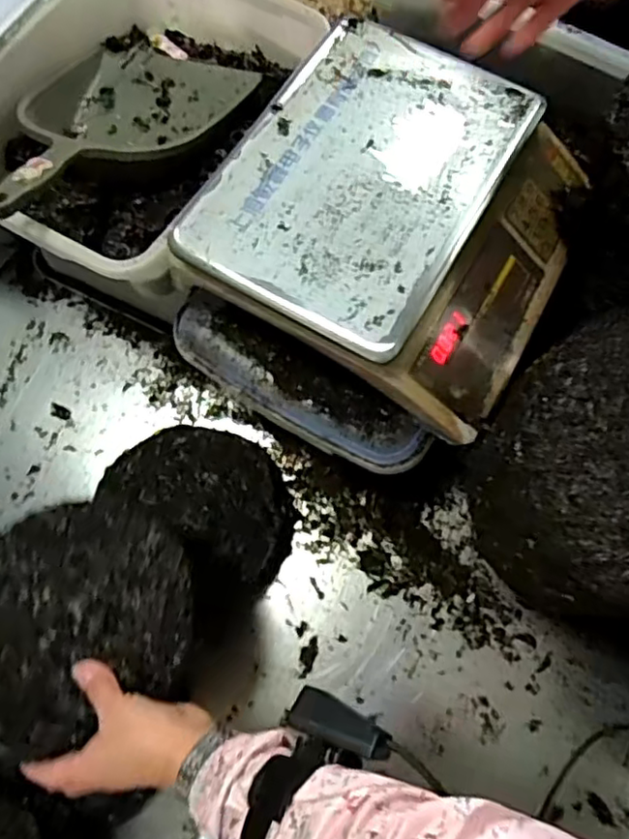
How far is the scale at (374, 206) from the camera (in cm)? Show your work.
Opposite edges: (256, 120), (546, 303)
Actual size ≈ 33.6 cm
Size in pixels = √((546 − 256)² + (303 − 120)²) = 343 px
Focal length ≈ 630 px
Distance = focal length × actual size / size in pixels = 630 × 33.6 / 343 = 61.7 cm
